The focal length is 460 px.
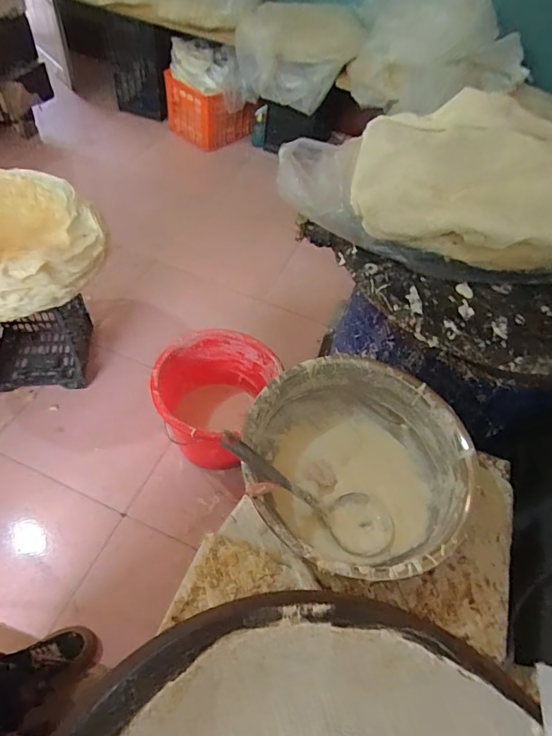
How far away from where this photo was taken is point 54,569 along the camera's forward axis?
1.269 metres

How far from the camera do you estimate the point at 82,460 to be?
4.724ft

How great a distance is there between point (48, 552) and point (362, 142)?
136.4cm

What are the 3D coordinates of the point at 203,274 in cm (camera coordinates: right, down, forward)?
(-32.1, -40.8, 205.4)

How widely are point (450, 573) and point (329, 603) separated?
0.413m

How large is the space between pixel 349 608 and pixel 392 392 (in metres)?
0.479

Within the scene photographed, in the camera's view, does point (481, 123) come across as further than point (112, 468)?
No

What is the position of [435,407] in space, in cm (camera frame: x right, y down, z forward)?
(29.1, 7.3, 84.5)

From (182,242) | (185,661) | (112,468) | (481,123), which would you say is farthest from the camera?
(182,242)

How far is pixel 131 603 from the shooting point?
120.6 centimetres

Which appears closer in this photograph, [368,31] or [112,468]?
[112,468]

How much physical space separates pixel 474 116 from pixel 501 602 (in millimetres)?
985

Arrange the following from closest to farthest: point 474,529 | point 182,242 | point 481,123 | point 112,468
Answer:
point 474,529, point 481,123, point 112,468, point 182,242

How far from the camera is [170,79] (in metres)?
2.375

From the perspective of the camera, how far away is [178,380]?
1.549 meters

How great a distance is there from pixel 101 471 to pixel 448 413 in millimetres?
1079

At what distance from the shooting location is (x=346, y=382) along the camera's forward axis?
91.9cm

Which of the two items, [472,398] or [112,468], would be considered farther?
[112,468]

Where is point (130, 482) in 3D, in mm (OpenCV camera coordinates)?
(-456, 359, 1406)

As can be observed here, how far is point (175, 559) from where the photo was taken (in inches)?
50.35

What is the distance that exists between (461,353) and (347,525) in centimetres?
35.8

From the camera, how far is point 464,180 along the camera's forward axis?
90.2cm

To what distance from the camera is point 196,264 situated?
2.071m
